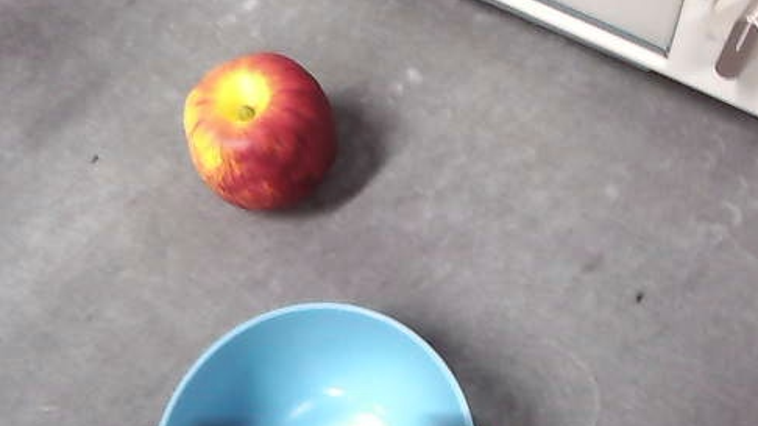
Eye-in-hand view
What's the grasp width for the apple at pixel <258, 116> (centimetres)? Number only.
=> 7.0
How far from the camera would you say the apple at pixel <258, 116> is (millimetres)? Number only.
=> 324
